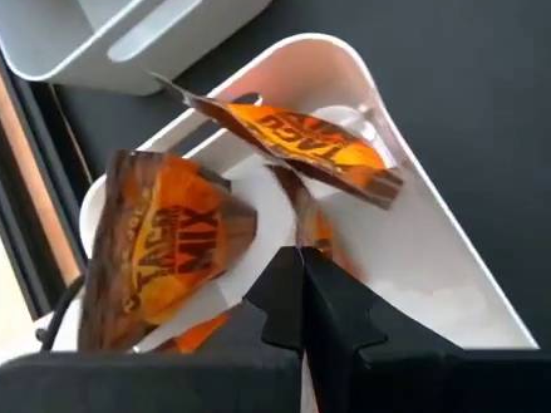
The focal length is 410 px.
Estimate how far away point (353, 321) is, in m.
0.065
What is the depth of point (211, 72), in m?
0.249
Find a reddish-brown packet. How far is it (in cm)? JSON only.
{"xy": [175, 230], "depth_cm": 17.3}
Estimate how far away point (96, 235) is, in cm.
12.9
